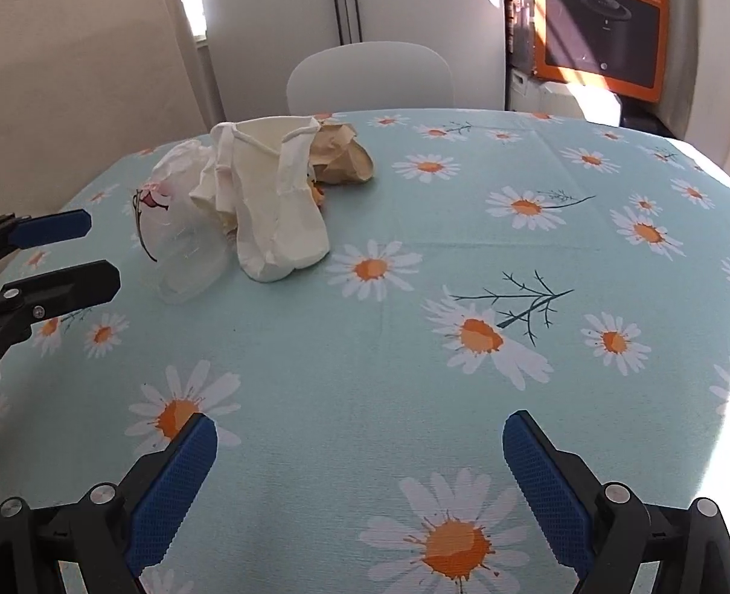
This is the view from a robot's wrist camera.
the surface at 445,413 distance to camera (cm): 14.6
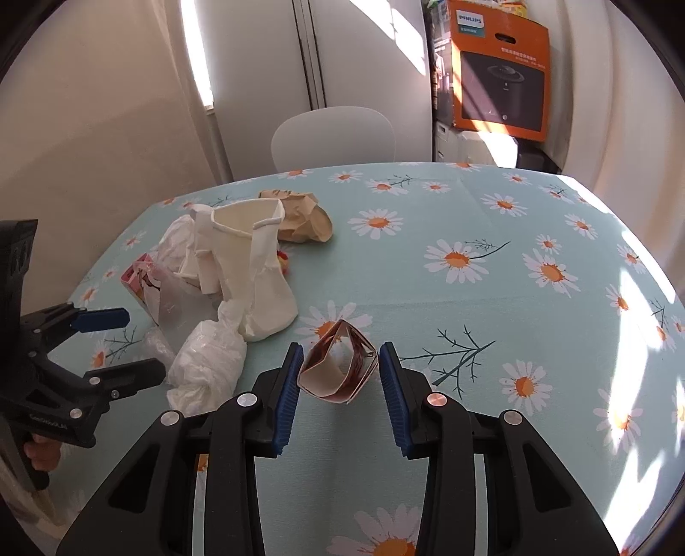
the surface at 415,102 distance to camera (cm): 90.2
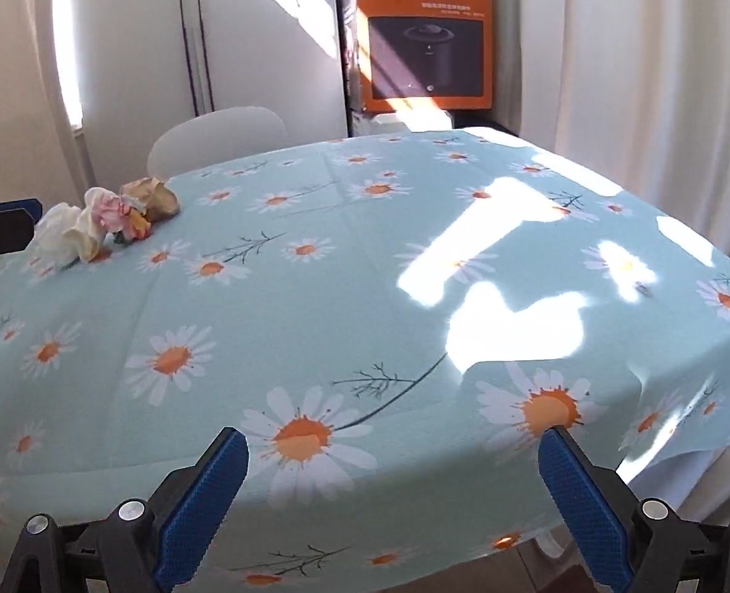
the surface at 195,311 distance to camera (cm): 23.2
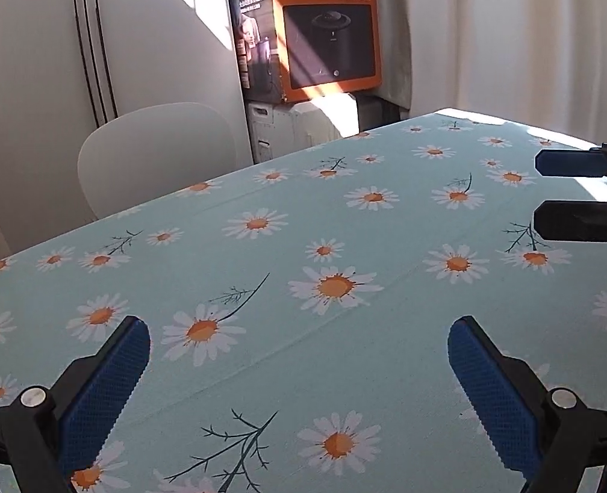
the surface at 368,5 distance to camera (cm): 107.8
